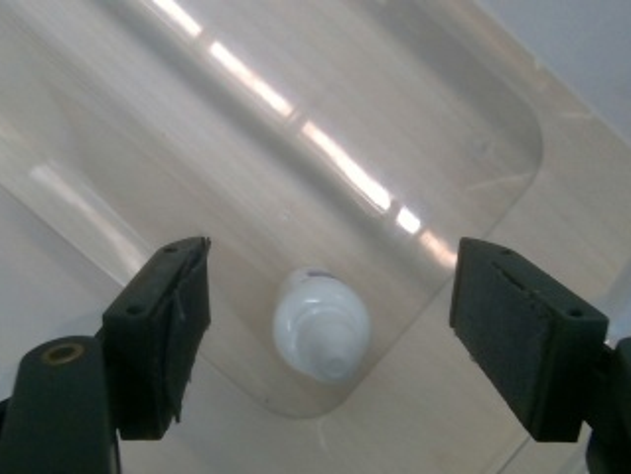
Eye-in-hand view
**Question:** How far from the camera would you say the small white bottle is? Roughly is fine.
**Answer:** 7 in

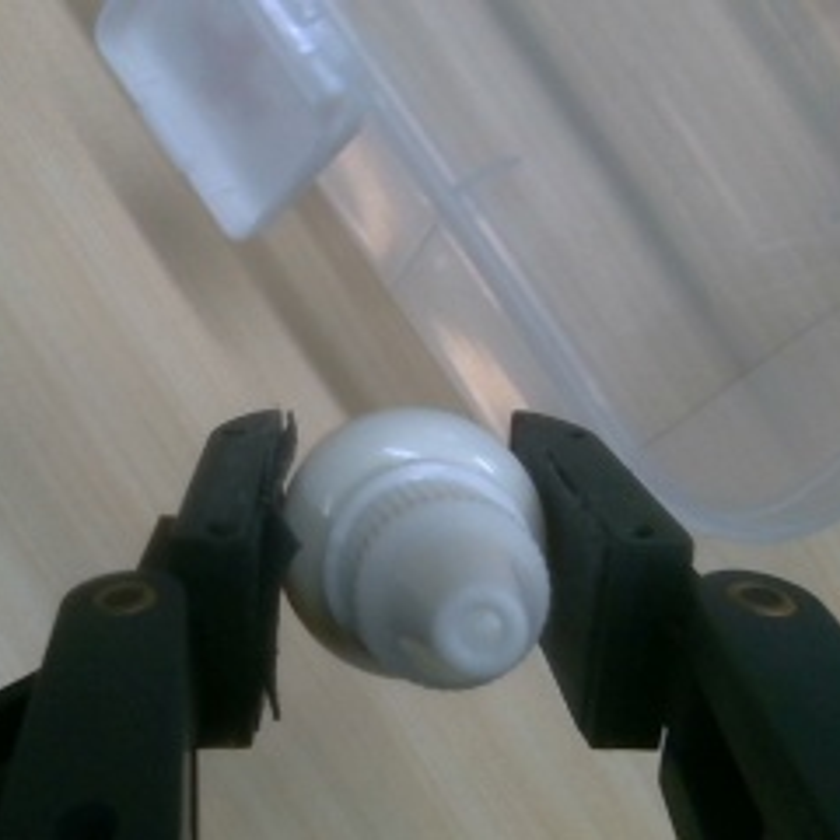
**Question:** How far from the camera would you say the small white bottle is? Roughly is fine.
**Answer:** 3 in

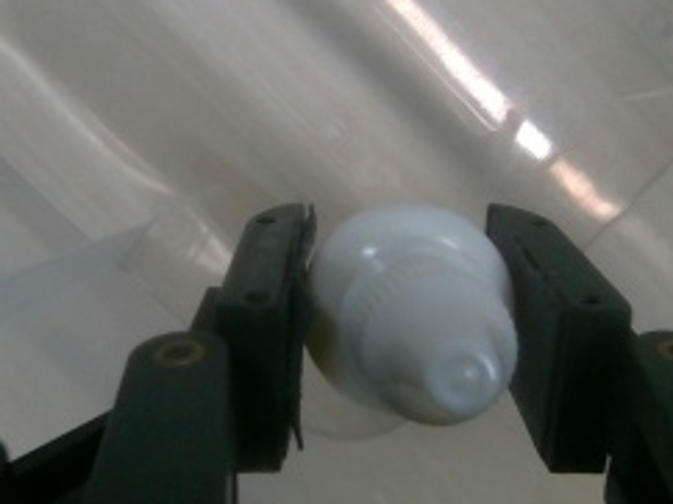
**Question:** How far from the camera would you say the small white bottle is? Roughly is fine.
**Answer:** 3 in

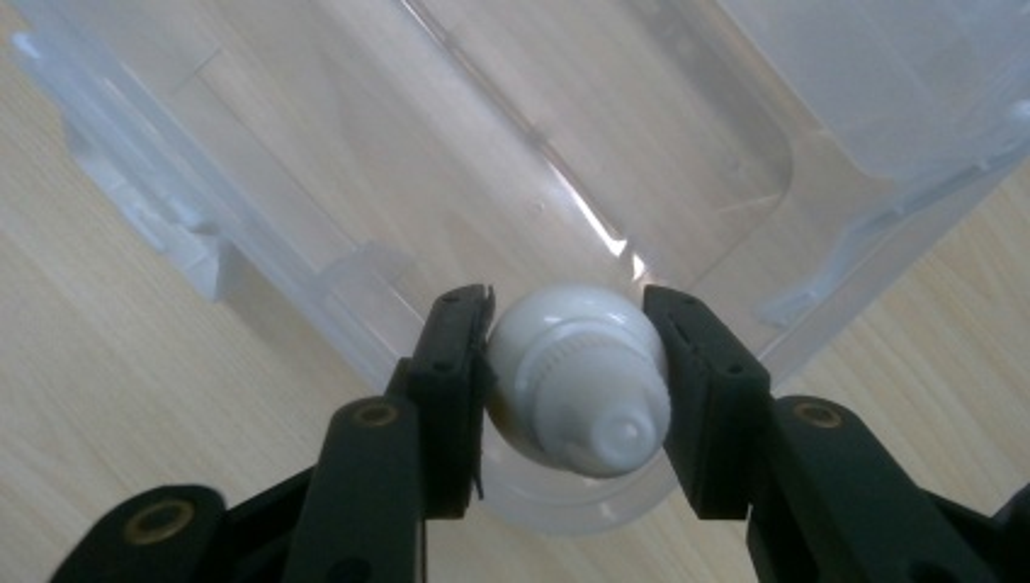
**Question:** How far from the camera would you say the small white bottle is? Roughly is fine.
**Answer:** 3 in

